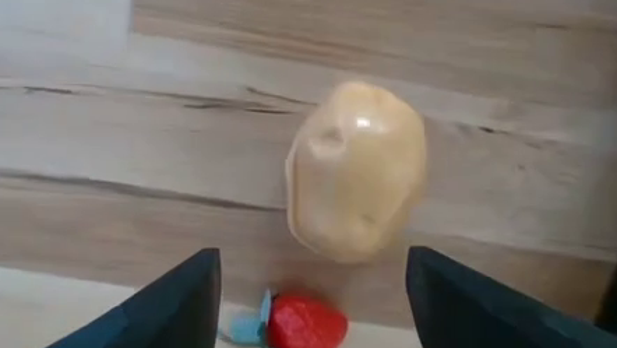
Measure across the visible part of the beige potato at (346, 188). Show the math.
Real span ~ 5.7 cm
Edges: (315, 250), (393, 95)
Span in pixels = sqrt((393 - 315)**2 + (250 - 95)**2) = 174 px
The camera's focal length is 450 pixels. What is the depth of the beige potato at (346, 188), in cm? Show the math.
Distance = focal length * real span / span in pixels = 450 * 5.7 / 174 = 14.7 cm
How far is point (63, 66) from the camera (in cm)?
16.3
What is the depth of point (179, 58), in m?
0.162
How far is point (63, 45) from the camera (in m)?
0.161
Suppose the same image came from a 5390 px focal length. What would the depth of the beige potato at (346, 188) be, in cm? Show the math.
Distance = focal length * real span / span in pixels = 5390 * 5.7 / 174 = 176.6 cm
